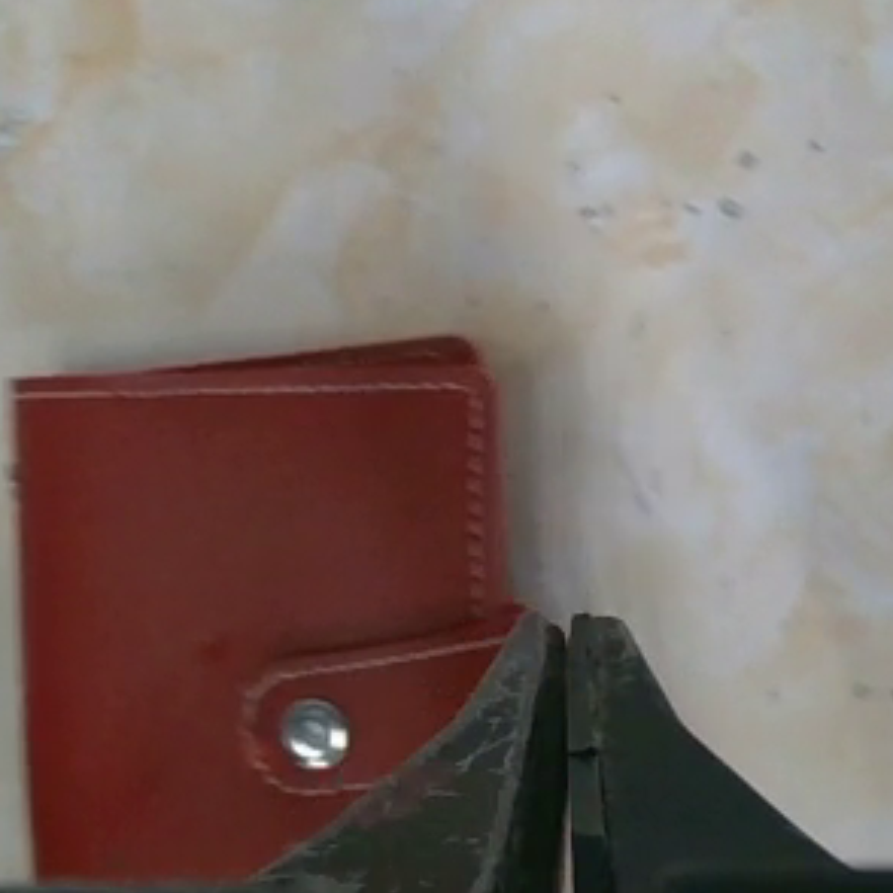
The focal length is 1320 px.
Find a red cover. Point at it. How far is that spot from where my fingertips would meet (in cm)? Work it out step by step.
Where the fingertips would meet: pixel (576, 639), depth: about 14.9 cm
Red cover: pixel (265, 493), depth: about 18.8 cm
Ahead = object depth - fingertip depth = 18.8 - 14.9 = 3.9 cm
Right of the fingertips: about -4.5 cm
Down from the fingertips: about -1.5 cm
Distance = sqrt(ahead^2 + right^2 + down^2) = sqrt(3.9^2 + (-4.5)^2 + (-1.5)^2) = 6.1 cm
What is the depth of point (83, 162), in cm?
21.3
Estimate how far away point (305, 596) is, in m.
0.187
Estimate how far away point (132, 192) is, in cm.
21.1
